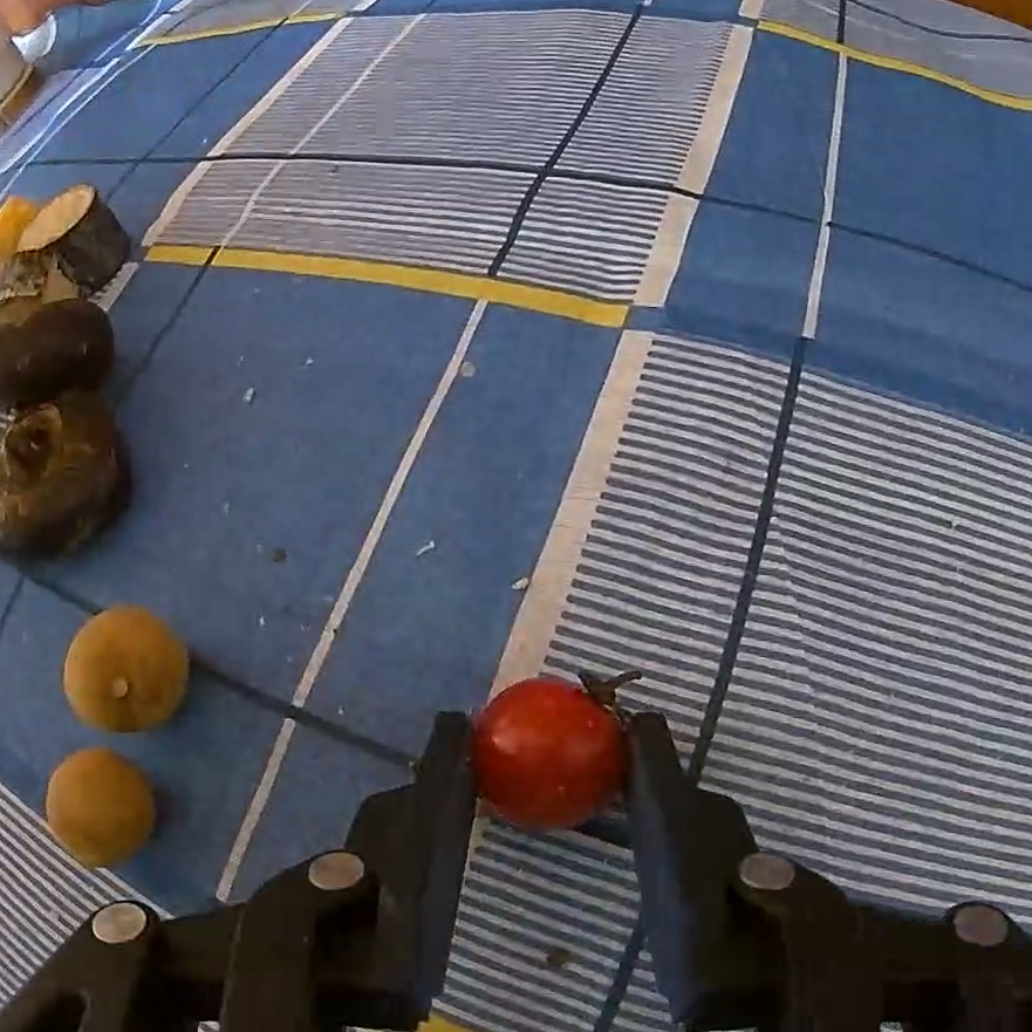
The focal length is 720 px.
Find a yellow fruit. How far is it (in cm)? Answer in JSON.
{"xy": [124, 672], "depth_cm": 12.3}
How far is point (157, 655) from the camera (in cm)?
12.7
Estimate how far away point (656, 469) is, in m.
0.147
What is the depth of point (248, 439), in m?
0.164
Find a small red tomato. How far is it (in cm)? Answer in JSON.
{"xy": [547, 746], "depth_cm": 10.8}
